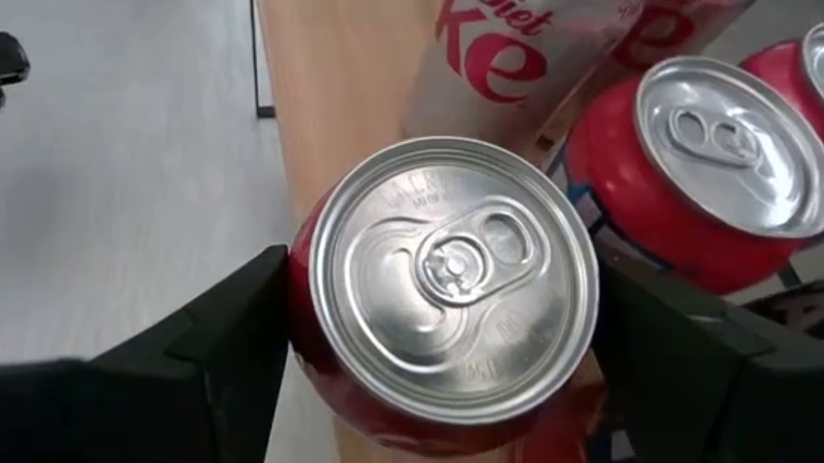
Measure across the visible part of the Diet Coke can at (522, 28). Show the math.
True size ≈ 6.5 cm
Edge pixels: (443, 1), (602, 56)
Size in pixels = √((602 - 443)² + (56 - 1)²) = 168 px
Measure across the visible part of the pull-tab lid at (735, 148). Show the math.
True size ≈ 5.6 cm
Edge pixels: (651, 69), (822, 229)
Size in pixels = √((822 - 651)² + (229 - 69)²) = 234 px
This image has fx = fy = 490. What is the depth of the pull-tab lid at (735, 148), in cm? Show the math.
Distance = focal length × true size / size in pixels = 490 × 5.6 / 234 = 11.7 cm
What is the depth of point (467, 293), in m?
0.09
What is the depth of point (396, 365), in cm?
8.0
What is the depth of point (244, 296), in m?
0.08
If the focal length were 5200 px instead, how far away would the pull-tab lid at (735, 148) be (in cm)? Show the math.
Distance = focal length × true size / size in pixels = 5200 × 5.6 / 234 = 124.4 cm
